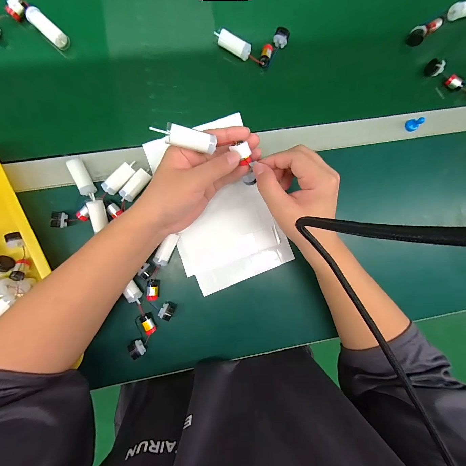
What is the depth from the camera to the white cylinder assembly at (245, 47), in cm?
35.2
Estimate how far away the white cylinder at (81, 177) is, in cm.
32.3
